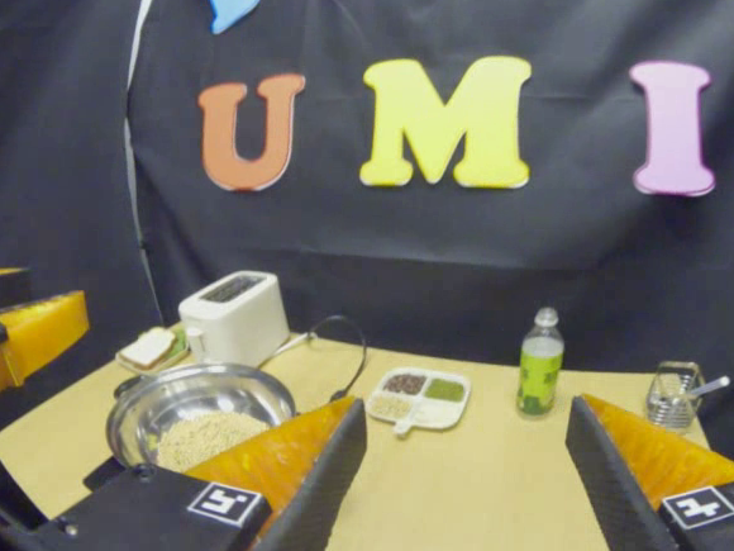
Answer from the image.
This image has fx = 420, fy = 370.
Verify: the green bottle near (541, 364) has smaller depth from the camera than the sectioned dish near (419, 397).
Yes.
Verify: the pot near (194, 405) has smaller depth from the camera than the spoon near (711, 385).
No.
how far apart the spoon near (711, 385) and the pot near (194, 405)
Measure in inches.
Estimated: 29.6 inches.
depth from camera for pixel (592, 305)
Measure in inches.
Looks like 28.7 inches.
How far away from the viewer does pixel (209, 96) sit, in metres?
0.848 metres.
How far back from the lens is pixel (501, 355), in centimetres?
About 84.9 centimetres.
